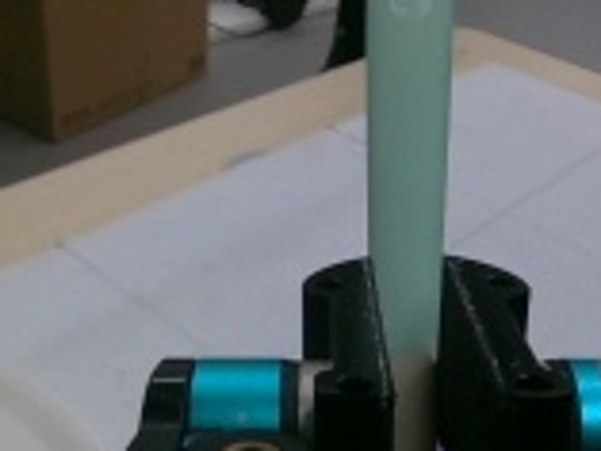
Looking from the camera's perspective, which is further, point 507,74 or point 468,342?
point 507,74

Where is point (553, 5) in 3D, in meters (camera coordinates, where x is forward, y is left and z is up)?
(2.970, -0.894, 0.774)

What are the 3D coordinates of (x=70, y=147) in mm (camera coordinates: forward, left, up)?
(1821, 492, 166)

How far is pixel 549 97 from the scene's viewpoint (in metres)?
0.630

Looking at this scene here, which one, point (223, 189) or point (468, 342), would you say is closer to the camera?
point (468, 342)

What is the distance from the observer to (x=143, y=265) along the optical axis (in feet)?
1.312

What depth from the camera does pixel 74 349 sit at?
1.131ft

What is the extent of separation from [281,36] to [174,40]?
0.512 metres

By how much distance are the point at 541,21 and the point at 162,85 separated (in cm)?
142.2

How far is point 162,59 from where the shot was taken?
2014 mm

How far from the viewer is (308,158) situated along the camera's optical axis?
0.509m

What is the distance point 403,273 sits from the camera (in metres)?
0.094

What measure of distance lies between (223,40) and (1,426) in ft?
7.167

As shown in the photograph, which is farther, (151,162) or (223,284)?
(151,162)

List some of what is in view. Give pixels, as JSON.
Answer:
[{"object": "pale mint-green toothbrush handle", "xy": [403, 120]}]

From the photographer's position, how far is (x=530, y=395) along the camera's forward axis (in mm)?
70

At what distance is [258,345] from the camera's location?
0.358 meters

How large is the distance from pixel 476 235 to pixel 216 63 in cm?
188.4
